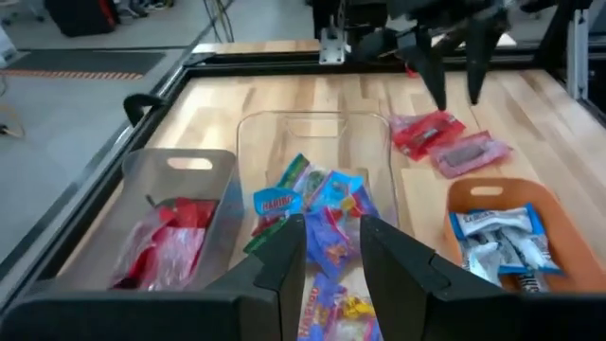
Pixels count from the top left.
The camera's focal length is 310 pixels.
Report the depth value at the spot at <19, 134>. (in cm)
209
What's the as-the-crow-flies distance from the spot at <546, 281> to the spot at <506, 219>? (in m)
0.07
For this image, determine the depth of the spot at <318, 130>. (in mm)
503
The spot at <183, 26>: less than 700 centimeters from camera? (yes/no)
Yes
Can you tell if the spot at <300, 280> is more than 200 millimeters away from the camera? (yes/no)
No
